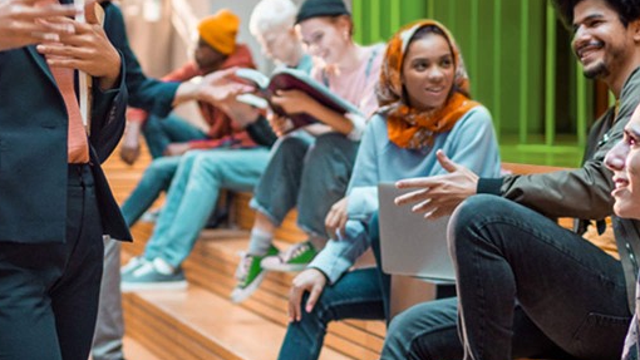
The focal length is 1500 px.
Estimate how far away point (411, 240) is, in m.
3.605
